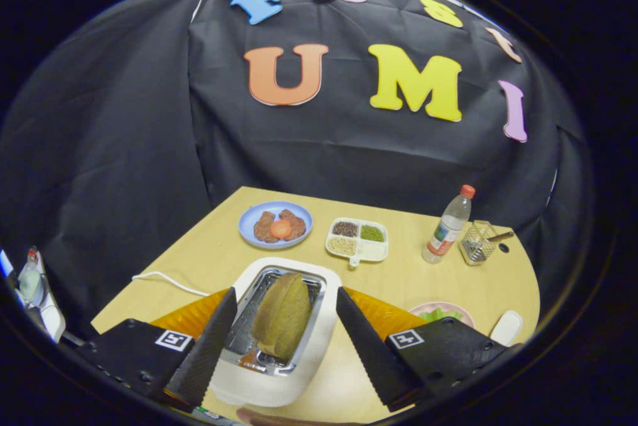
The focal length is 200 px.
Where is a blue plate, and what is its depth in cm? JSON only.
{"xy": [274, 206], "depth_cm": 62.2}
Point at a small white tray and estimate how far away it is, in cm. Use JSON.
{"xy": [370, 249], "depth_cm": 45.4}
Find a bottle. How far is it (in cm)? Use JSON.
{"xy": [456, 213], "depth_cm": 33.1}
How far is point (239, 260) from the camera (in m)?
0.444
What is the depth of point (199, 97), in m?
0.649
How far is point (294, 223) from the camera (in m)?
0.546
